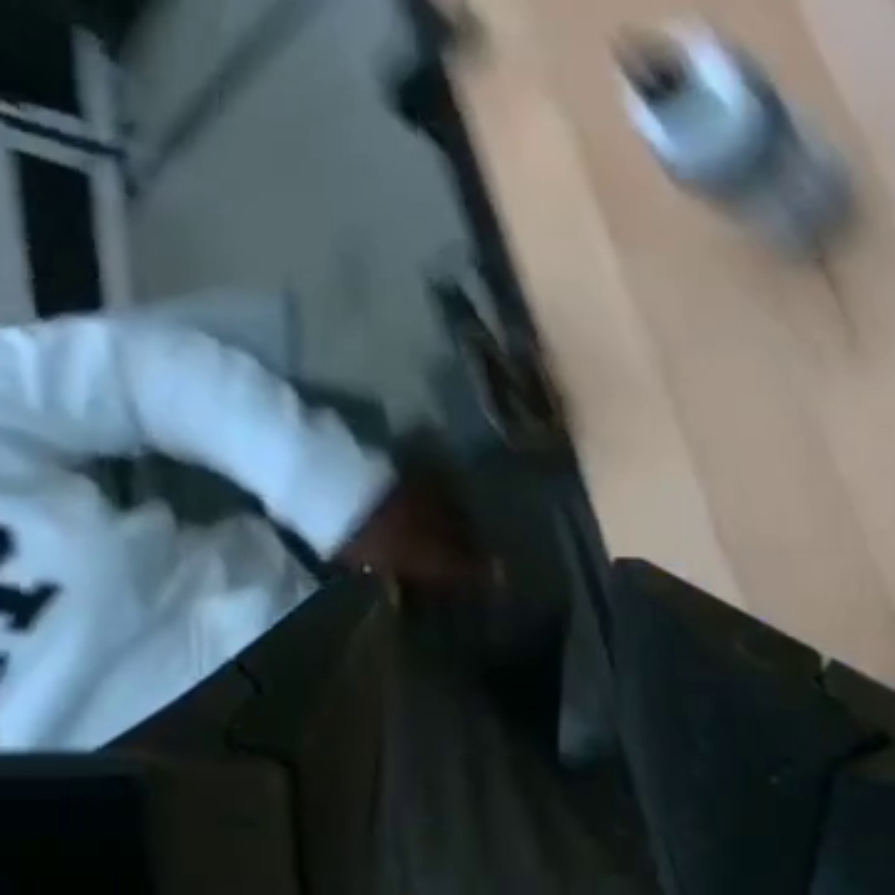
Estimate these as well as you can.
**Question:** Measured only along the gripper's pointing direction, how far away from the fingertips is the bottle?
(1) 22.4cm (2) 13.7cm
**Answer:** 2

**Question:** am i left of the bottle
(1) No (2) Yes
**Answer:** 2

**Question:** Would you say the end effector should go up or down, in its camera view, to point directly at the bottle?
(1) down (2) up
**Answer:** 2

